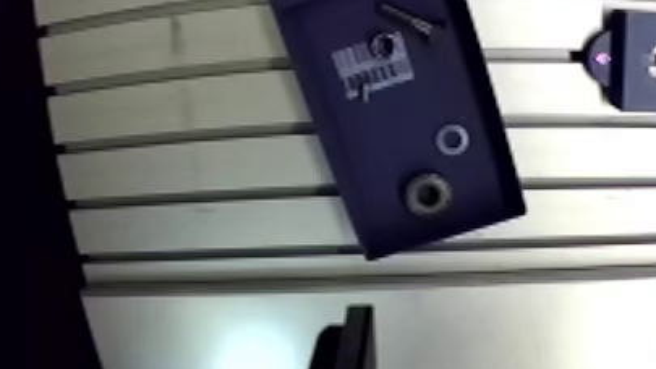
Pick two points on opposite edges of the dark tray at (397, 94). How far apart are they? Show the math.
Real span ≈ 12.7 cm
Edge pixels: (316, 128), (487, 71)
Apparent span = √((487 − 316)² + (128 − 71)²) = 180 px
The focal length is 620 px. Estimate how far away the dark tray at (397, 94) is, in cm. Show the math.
Depth = focal length × real span / apparent span = 620 × 12.7 / 180 = 43.7 cm
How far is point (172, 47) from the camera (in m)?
0.424
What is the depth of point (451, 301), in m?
0.505
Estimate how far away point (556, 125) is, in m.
0.461
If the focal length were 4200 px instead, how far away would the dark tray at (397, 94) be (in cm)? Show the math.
Depth = focal length × real span / apparent span = 4200 × 12.7 / 180 = 296.3 cm
